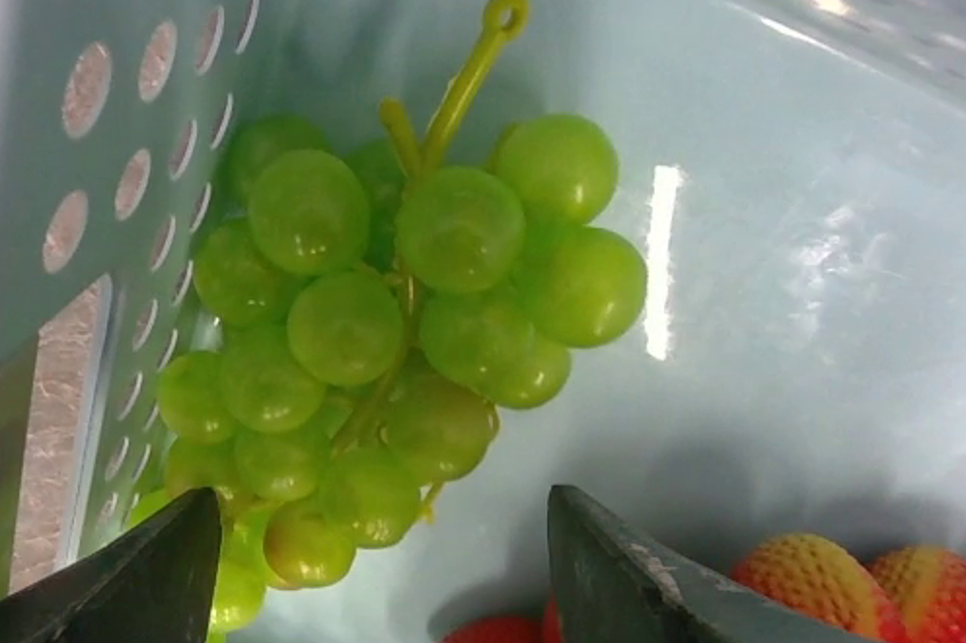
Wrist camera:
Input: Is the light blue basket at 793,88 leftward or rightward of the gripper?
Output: Right.
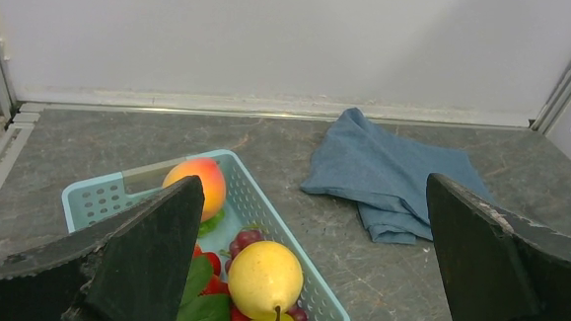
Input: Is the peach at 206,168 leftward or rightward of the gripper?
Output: Left.
